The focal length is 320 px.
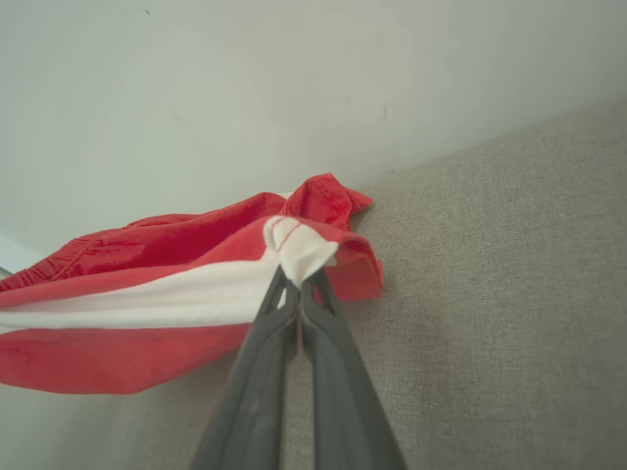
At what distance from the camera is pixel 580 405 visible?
4.86 inches

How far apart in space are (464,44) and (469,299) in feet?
0.977

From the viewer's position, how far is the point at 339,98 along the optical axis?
1.373ft

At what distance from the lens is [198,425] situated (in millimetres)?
235

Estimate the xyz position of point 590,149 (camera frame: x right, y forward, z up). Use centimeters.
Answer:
(18.3, 21.4, 5.7)

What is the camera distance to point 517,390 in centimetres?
14.0

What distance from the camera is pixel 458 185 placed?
0.867 feet

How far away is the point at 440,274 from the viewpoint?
207 millimetres

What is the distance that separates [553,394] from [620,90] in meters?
0.382

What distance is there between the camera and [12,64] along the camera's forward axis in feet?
1.580

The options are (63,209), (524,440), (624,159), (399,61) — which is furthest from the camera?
(63,209)

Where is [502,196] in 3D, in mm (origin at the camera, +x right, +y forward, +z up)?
(132, 228, 27)

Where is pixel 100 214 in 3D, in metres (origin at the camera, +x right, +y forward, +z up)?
(-0.463, 0.692, 0.044)

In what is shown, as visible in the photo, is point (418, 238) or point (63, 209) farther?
point (63, 209)

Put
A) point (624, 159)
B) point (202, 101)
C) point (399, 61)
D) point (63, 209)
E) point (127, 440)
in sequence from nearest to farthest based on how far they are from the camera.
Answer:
point (624, 159) < point (127, 440) < point (399, 61) < point (202, 101) < point (63, 209)

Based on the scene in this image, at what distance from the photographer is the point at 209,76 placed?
0.433 meters

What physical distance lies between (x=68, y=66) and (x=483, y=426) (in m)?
0.634

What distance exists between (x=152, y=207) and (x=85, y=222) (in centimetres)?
22.2

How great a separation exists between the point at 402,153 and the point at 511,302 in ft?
1.047

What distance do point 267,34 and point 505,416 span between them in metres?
0.422

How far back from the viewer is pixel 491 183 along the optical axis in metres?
0.244

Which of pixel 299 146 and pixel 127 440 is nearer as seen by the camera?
pixel 127 440

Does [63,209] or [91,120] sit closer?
[91,120]
